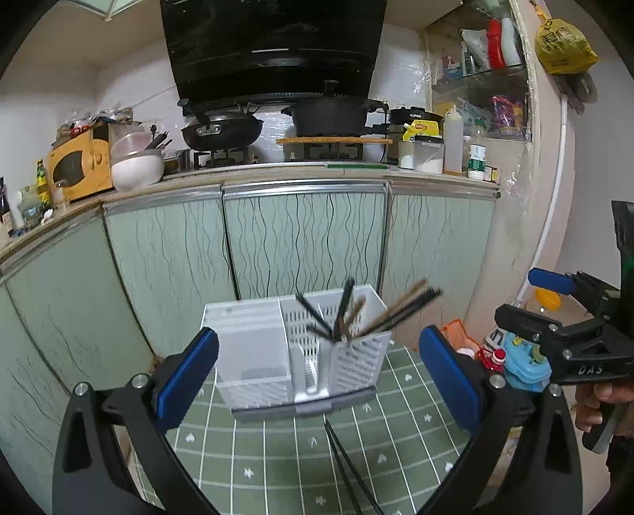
- z offset the surface at 127,334 from the surface at 345,431 (metres): 0.364
- the surface at 196,309 vs the surface at 268,329 farther: surface at 196,309
- farther target (the surface at 451,386, the surface at 327,115): surface at 327,115
